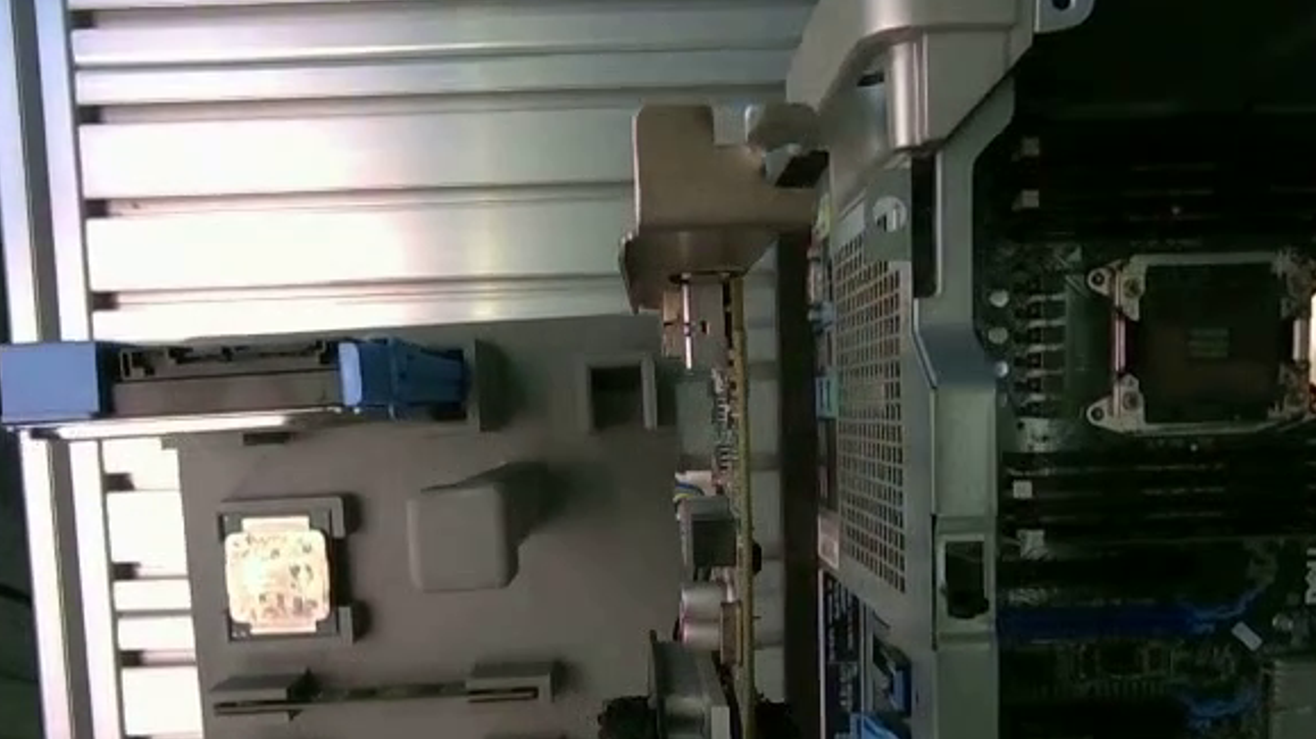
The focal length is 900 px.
the CPU socket at 1210,326 width (real): 8.2 cm
camera-to-CPU socket at 1210,326 distance: 36.9 cm
